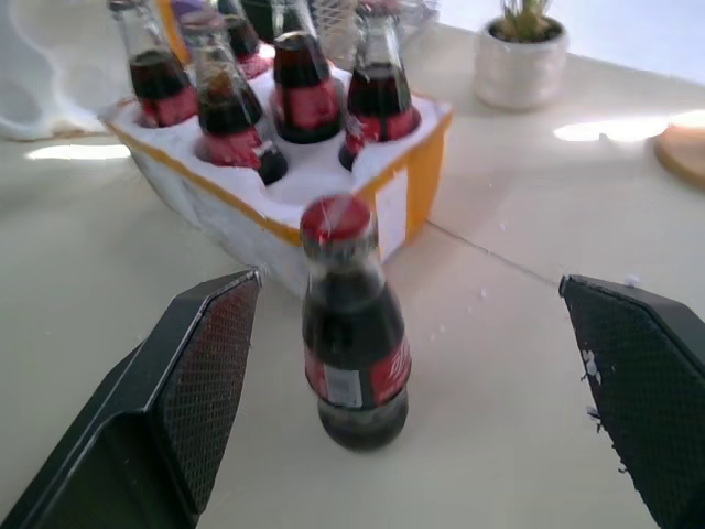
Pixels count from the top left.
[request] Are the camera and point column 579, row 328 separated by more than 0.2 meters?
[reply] No
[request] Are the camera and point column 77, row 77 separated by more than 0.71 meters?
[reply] No
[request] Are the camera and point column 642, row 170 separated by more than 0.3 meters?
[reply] Yes
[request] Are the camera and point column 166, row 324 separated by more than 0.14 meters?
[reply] No
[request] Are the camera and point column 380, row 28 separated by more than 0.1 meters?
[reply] Yes
